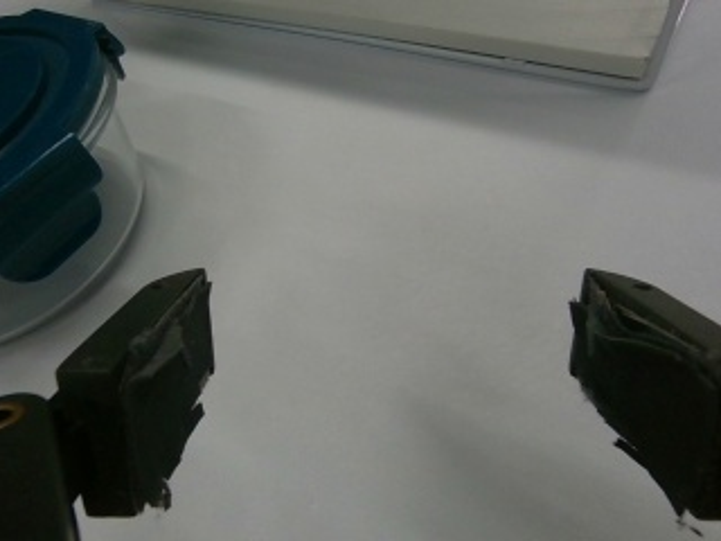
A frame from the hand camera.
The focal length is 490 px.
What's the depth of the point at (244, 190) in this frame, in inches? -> 8.6 in or so.
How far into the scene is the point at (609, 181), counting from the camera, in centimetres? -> Maybe 19.0 cm.
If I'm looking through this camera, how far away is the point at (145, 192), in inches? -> About 9.0 in from the camera.
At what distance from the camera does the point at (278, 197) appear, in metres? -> 0.213 m.
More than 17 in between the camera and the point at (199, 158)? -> No.
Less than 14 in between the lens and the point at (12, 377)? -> Yes.
